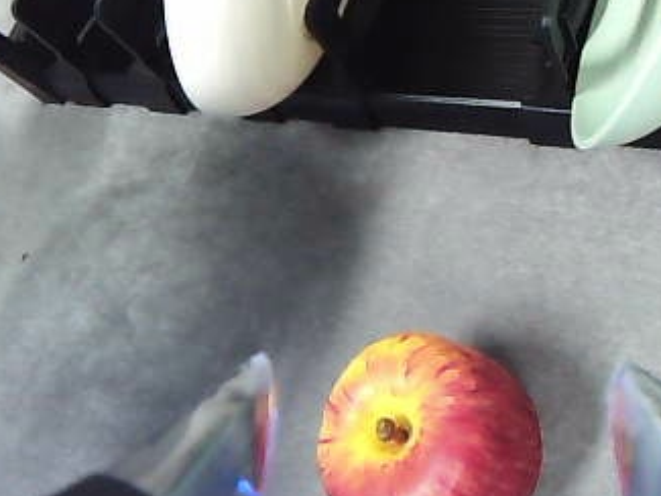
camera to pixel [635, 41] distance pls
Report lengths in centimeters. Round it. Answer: approx. 35 centimeters
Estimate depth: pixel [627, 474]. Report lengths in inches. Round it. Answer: approx. 5 inches
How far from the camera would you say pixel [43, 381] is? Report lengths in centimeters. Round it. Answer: approx. 45 centimeters
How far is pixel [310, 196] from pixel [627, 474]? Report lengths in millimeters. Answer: approx. 309 millimeters
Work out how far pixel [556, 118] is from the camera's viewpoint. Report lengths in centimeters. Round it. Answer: approx. 35 centimeters
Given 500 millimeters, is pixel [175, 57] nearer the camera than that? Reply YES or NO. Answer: YES
